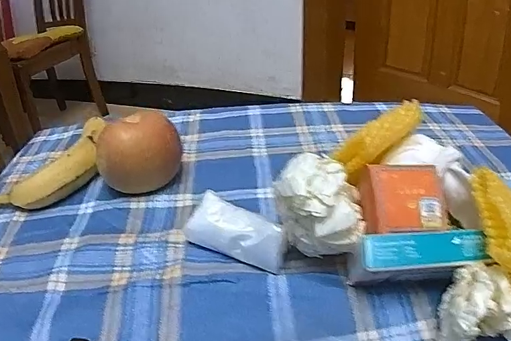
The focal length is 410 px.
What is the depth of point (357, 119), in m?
0.440
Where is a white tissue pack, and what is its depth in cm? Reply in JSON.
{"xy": [237, 233], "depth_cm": 26.1}
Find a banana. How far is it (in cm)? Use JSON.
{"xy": [51, 179], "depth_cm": 31.0}
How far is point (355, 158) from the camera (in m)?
0.265
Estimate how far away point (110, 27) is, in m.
1.611
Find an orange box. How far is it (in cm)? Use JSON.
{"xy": [408, 199], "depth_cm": 22.8}
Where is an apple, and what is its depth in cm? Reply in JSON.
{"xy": [139, 150], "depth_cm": 29.9}
